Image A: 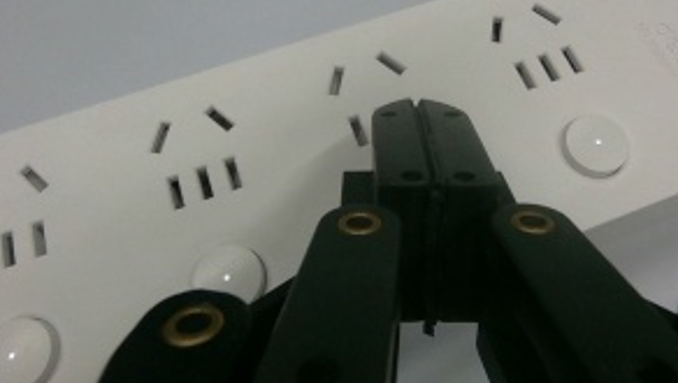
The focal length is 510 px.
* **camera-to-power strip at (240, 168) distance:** 0.11 m
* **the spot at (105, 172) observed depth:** 0.12 m
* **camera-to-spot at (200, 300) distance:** 0.07 m
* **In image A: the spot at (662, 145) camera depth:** 0.11 m
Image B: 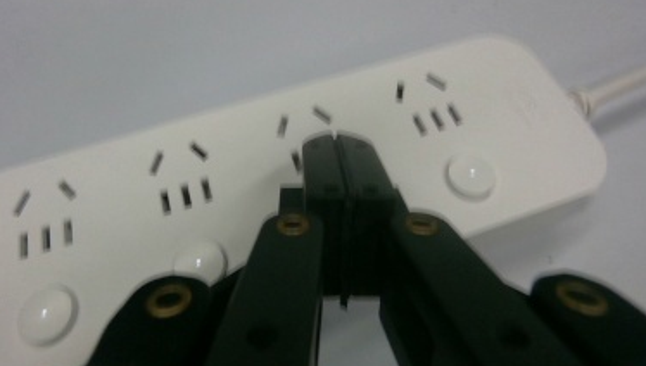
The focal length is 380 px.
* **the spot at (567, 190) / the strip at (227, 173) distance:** 0.10 m
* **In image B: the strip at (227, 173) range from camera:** 0.12 m
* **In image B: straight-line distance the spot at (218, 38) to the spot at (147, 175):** 0.10 m
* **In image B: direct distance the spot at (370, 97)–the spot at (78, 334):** 0.11 m
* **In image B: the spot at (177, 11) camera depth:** 0.19 m
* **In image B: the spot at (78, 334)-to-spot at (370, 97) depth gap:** 0.03 m
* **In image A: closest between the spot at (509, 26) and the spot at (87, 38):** The spot at (509, 26)
